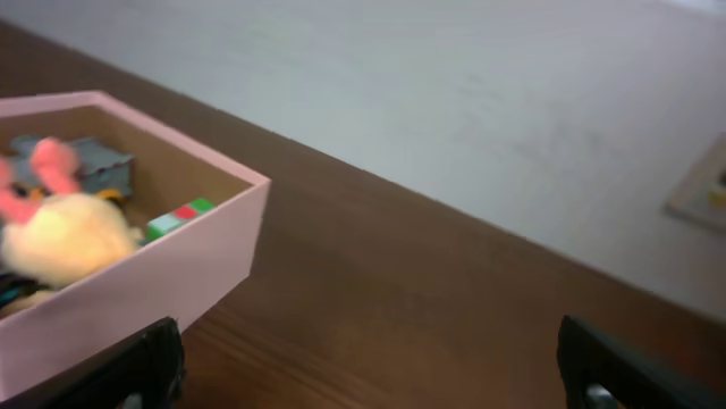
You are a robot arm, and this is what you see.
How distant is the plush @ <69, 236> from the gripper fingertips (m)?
0.222 metres
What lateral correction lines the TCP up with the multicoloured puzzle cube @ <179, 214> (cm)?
Left by 14.7 centimetres
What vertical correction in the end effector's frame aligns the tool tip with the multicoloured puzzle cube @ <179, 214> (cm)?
Down by 6.0 centimetres
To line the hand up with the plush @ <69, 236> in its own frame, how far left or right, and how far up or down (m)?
Left by 0.180 metres, then down by 0.041 metres
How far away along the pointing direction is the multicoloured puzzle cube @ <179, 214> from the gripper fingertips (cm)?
19.4 centimetres
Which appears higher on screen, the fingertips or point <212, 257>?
Point <212, 257>
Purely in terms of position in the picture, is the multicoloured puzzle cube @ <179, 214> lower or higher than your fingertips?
Higher
